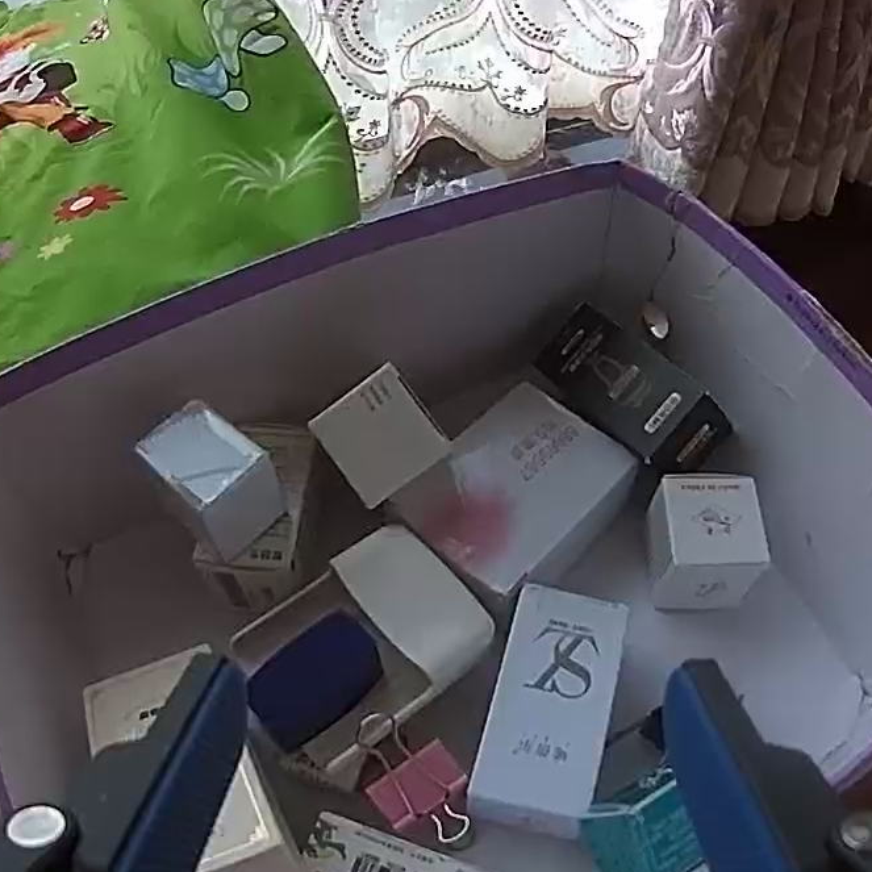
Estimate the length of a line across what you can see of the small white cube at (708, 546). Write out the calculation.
Physical size ≈ 5.7 cm
Edges: (704, 474), (712, 611)
Size in pixels = sqrt((712 - 704)^2 + (611 - 474)^2) = 137 px
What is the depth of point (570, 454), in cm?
33.6
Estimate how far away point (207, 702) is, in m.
0.101
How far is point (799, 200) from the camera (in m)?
1.119
